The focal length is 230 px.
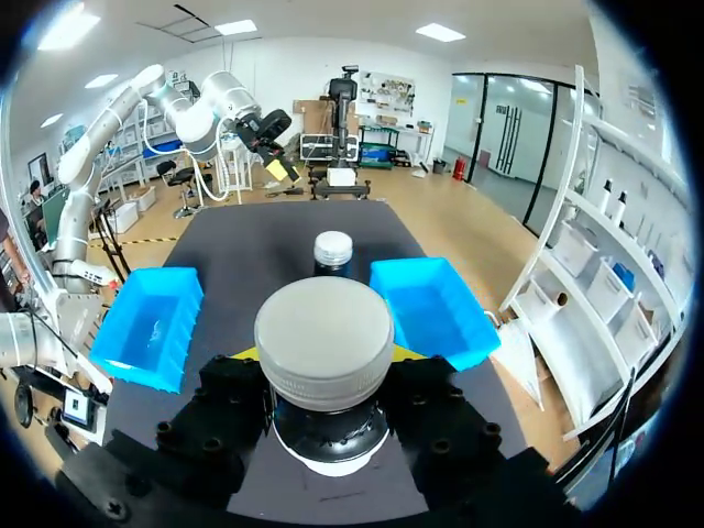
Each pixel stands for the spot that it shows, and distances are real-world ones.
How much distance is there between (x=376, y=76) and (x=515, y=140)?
262.4 cm

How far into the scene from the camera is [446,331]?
385mm

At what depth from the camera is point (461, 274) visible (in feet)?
5.65

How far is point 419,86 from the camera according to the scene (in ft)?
11.13

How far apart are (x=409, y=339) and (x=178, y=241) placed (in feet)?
2.09

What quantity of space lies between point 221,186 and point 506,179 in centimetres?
421.8

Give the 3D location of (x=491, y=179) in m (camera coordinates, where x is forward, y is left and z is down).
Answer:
(3.196, -2.595, -1.327)

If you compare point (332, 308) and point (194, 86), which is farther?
point (194, 86)

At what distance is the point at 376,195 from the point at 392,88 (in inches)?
98.35

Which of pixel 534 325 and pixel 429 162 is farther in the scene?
pixel 429 162

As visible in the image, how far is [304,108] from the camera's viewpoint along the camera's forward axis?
3254 millimetres

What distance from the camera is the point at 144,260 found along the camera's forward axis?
1.53m

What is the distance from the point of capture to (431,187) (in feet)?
10.67

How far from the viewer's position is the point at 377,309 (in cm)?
7.7

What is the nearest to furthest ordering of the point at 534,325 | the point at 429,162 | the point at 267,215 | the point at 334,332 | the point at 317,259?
the point at 334,332 < the point at 317,259 < the point at 267,215 < the point at 534,325 < the point at 429,162

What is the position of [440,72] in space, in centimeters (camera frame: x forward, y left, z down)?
(317.2, -201.0, -367.6)

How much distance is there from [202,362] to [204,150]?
1.662ft

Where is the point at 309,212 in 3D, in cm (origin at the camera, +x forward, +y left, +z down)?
(72.0, 9.2, -14.0)

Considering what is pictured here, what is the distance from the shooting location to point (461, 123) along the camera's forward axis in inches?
139.31

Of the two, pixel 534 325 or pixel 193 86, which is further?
pixel 193 86

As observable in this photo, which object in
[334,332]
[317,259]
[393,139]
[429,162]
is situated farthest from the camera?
[429,162]

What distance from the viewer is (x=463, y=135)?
3582 millimetres

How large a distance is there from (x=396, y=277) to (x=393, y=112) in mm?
4402
